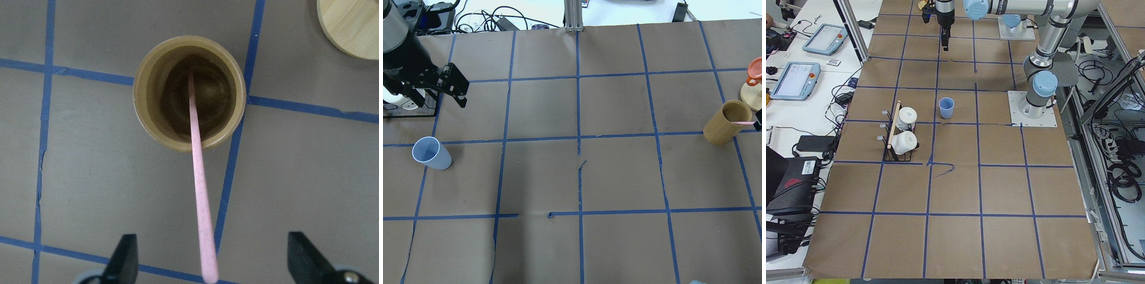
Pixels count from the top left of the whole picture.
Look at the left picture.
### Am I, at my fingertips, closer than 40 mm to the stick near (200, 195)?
Yes.

